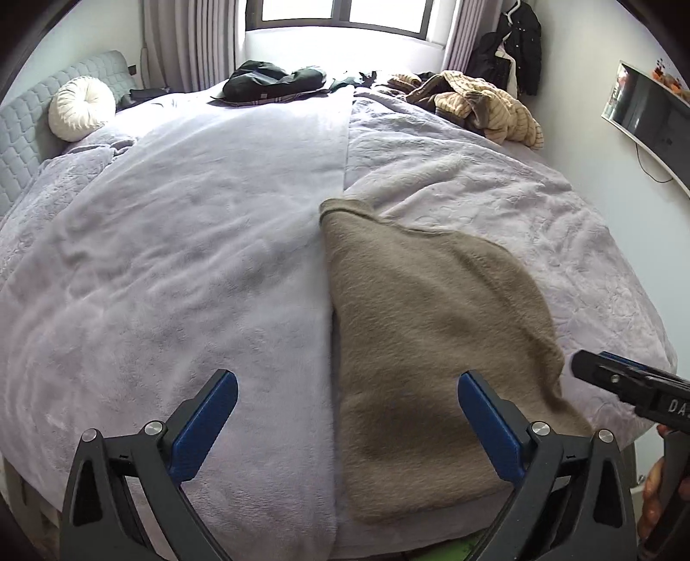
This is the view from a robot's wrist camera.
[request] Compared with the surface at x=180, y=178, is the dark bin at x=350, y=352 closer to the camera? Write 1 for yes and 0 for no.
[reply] not in frame
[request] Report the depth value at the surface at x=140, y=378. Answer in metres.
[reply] 0.158 meters
